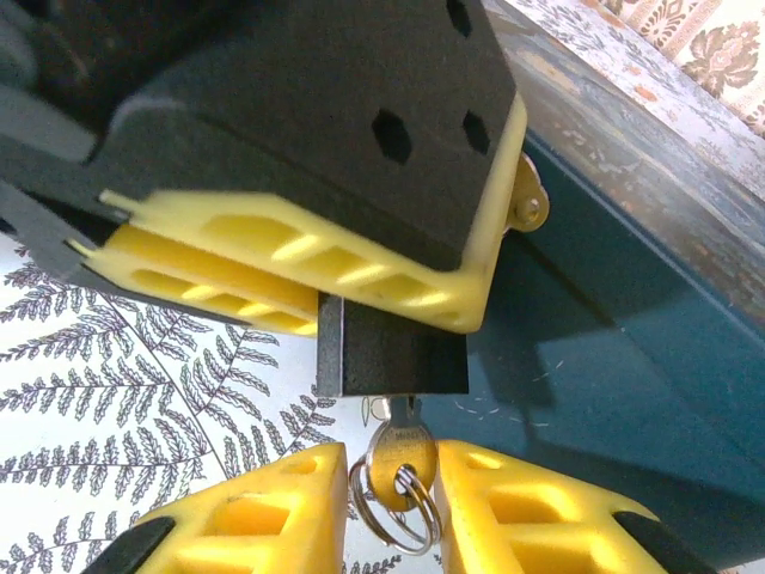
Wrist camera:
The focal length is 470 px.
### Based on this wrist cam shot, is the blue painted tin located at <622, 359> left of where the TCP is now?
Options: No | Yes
No

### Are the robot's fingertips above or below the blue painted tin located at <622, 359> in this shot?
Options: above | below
below

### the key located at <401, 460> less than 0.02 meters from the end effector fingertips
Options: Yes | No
Yes

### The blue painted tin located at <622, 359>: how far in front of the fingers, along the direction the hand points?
0.8 centimeters.

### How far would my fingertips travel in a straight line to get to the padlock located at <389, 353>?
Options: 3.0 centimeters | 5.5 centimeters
3.0 centimeters

